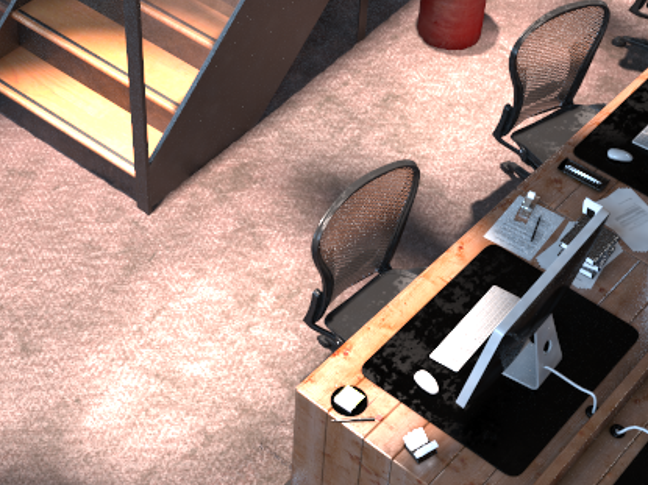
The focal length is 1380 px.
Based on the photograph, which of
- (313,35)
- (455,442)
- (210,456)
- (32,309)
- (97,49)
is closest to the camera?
(455,442)

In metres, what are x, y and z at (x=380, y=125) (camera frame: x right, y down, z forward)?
(0.28, -0.59, 6.96)

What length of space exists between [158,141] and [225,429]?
1.40 meters

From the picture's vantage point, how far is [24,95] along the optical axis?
6674mm

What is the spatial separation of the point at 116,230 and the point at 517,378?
2.24 meters

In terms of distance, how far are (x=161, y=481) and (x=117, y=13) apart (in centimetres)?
239

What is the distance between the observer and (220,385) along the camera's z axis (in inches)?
229

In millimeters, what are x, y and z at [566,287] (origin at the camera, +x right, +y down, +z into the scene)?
(832, 154, 4778)

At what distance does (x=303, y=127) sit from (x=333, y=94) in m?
0.30

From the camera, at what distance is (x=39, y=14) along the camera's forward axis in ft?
22.1

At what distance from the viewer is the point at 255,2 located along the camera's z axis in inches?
249

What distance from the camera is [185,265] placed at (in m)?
6.26

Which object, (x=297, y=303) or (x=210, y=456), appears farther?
(x=297, y=303)

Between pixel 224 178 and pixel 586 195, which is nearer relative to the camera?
pixel 586 195

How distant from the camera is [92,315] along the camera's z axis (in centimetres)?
605

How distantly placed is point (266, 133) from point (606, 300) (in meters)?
2.24

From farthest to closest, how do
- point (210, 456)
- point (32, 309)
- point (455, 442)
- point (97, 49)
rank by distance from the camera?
point (97, 49) → point (32, 309) → point (210, 456) → point (455, 442)

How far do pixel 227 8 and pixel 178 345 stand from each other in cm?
152

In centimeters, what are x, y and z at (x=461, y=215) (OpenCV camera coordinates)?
(65, -13, 655)

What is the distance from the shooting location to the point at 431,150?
6855 millimetres

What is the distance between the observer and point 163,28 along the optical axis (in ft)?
19.2

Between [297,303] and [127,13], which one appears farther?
[297,303]

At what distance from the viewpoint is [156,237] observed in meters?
6.38
